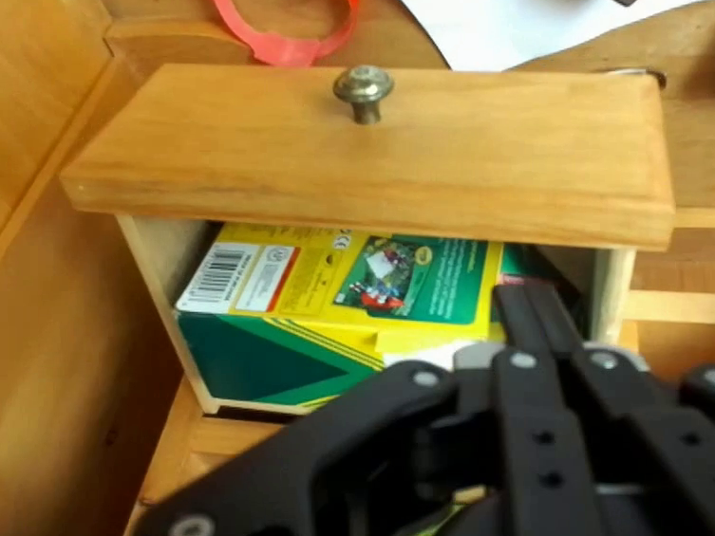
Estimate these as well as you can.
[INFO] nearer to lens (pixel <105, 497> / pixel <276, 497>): Pixel <276, 497>
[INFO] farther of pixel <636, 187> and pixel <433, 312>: Pixel <433, 312>
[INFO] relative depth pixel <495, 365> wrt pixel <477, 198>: -0.096 m
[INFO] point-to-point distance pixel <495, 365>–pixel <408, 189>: 0.111 m
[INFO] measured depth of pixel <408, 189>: 0.226 m
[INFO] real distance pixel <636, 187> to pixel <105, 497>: 0.383 m
